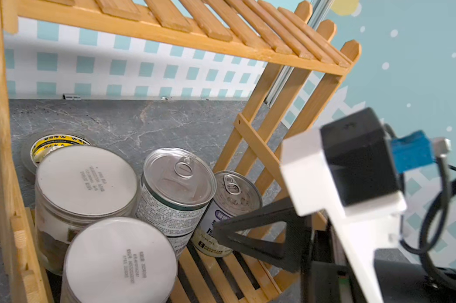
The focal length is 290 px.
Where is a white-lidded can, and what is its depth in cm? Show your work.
Location: (178, 179)
Opposite edges: (142, 181), (202, 214)
Size in pixels = sqrt((202 - 142)**2 + (214 - 181)**2) = 68 px
Real size ~ 6.5 cm
Depth = focal length * real size / size in pixels = 290 * 6.5 / 68 = 27.7 cm
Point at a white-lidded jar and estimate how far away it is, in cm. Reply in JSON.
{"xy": [120, 266], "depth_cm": 22.4}
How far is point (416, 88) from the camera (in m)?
0.643
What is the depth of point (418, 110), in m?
0.648
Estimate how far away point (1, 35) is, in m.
0.121
